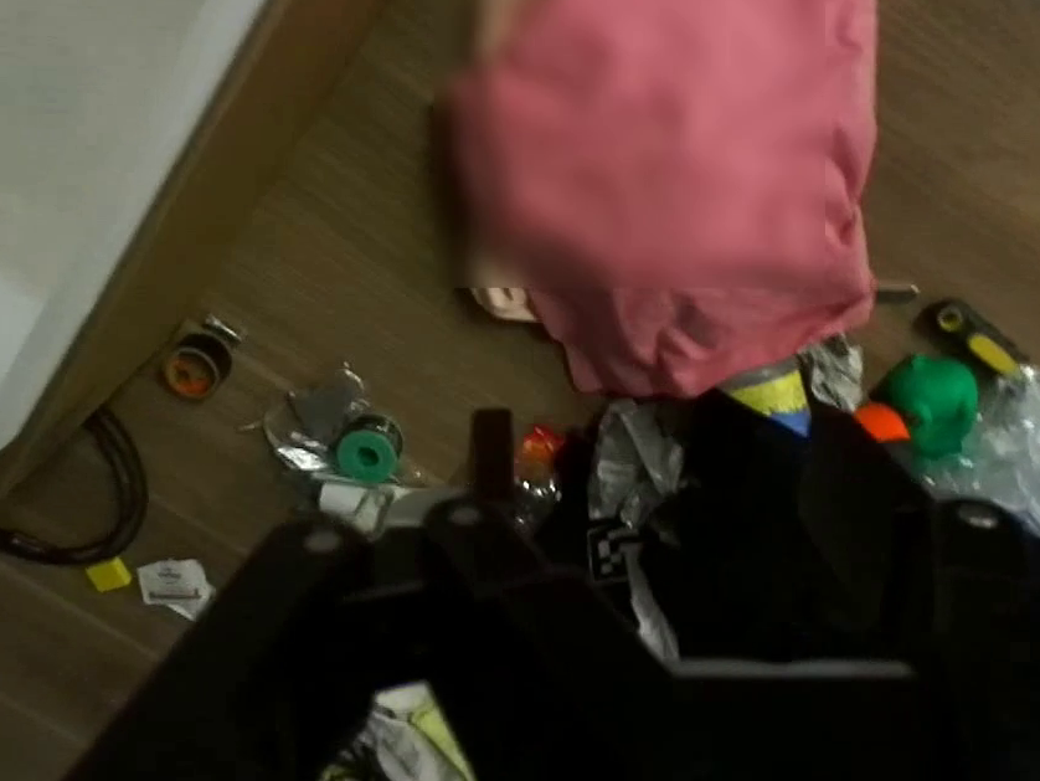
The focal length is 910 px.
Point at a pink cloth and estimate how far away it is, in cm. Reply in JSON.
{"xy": [679, 109], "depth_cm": 58.5}
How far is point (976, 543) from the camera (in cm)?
11.8
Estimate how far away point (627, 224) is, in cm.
59.7
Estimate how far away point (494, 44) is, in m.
0.602
